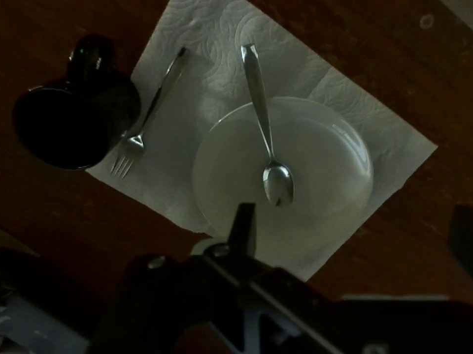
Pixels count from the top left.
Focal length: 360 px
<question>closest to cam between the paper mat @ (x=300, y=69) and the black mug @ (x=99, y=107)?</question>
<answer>black mug</answer>
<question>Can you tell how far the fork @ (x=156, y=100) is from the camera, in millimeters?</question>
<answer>408</answer>
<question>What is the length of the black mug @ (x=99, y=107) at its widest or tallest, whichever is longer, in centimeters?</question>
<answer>11.8</answer>
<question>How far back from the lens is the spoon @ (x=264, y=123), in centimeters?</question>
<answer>39.9</answer>
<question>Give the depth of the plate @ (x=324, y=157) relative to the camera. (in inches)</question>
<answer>17.1</answer>
